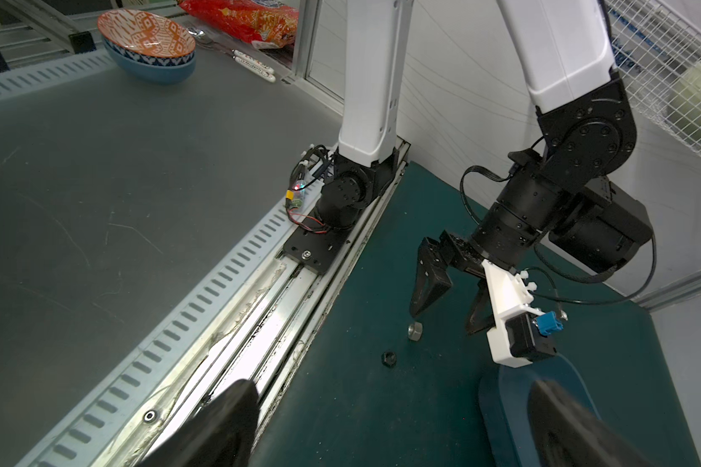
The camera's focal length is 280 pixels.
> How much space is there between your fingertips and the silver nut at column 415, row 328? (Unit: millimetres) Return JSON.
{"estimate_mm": 339}
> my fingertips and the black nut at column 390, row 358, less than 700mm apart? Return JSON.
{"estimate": true}
